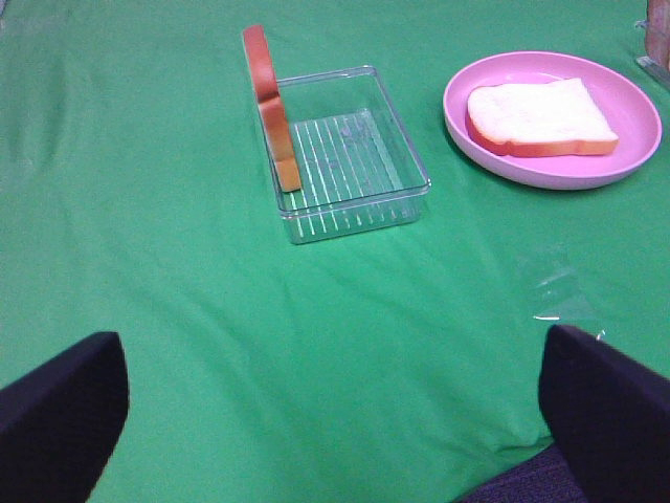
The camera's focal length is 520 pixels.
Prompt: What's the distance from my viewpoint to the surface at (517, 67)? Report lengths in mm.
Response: 598 millimetres from the camera.

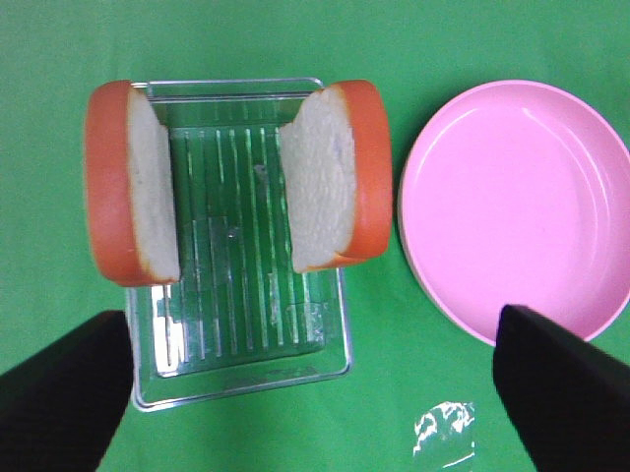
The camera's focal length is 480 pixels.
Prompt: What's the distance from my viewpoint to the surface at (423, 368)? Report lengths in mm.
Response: 372 millimetres from the camera.

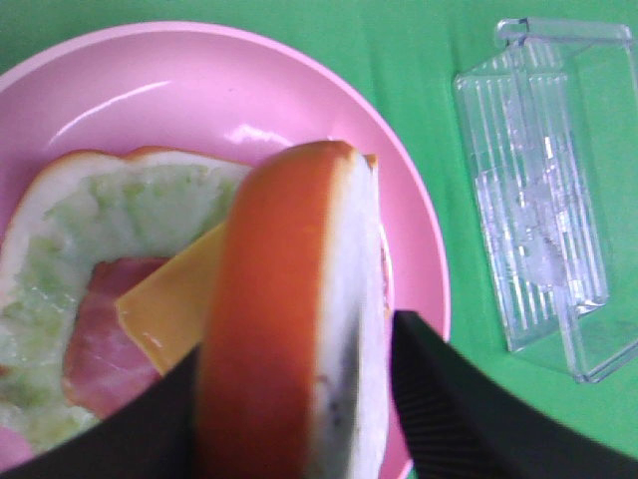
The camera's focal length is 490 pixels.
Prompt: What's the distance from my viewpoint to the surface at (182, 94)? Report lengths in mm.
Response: 193 millimetres from the camera.

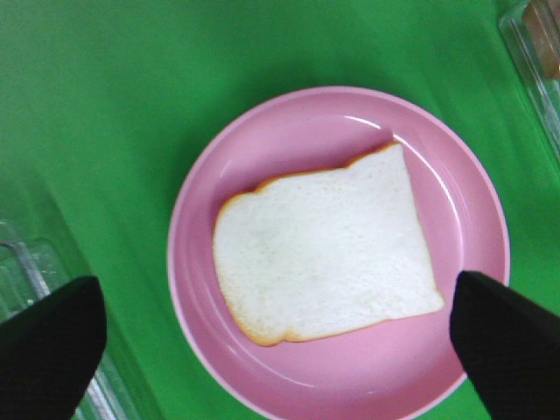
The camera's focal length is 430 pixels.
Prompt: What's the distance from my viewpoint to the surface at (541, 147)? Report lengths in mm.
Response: 308 millimetres from the camera.

